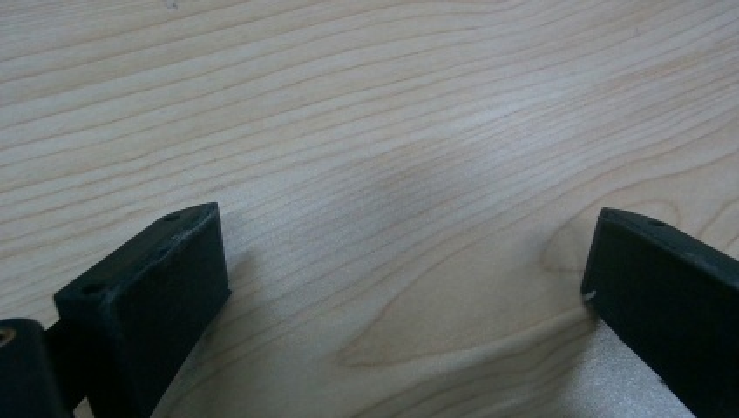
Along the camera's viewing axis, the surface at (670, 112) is 123 millimeters out.
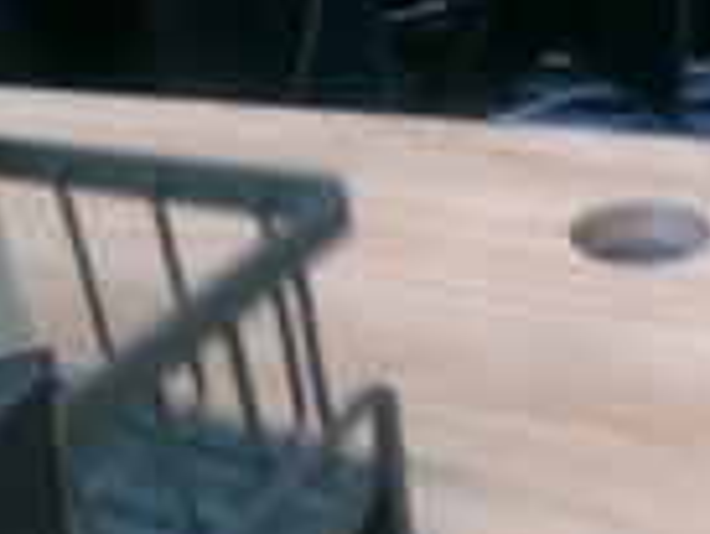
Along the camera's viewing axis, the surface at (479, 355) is 339 millimeters out.
